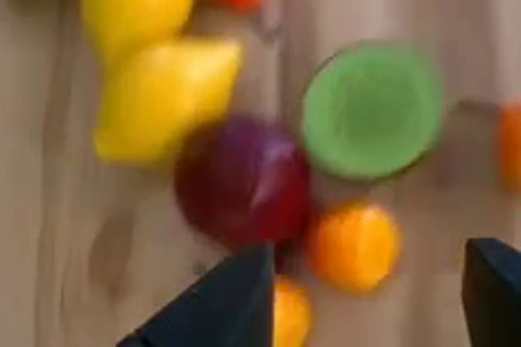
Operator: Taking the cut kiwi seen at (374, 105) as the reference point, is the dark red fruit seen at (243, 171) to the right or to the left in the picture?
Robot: left
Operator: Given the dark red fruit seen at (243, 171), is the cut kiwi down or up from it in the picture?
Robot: up
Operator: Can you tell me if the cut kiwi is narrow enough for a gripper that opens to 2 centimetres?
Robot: no
